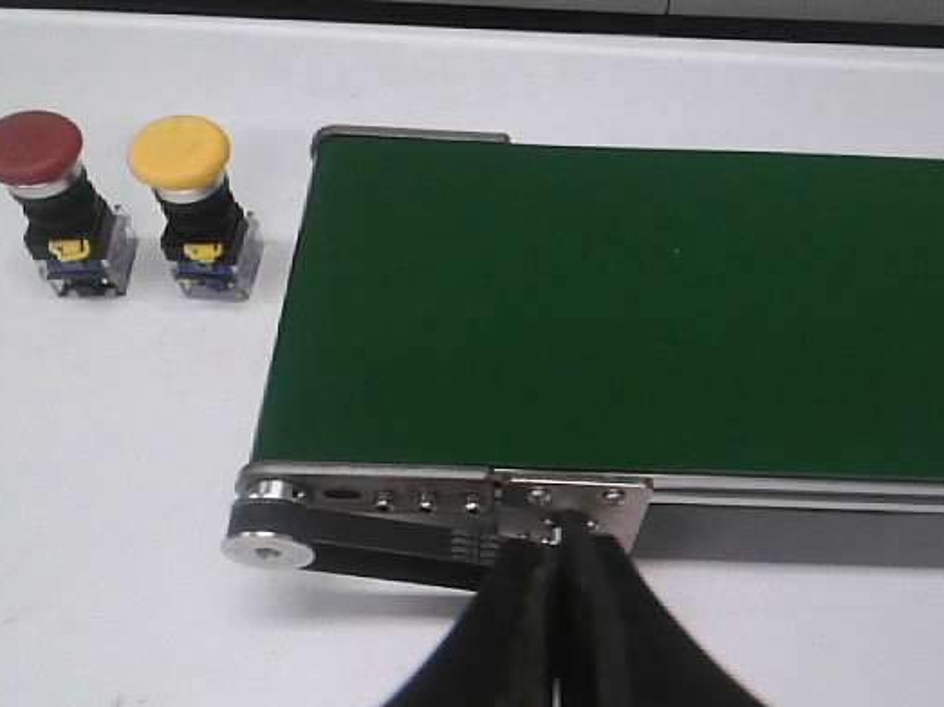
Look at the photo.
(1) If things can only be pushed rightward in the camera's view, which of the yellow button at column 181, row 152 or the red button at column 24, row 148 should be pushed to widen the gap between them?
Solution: the yellow button
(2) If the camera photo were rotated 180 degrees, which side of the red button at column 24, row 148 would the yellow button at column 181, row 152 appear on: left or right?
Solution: left
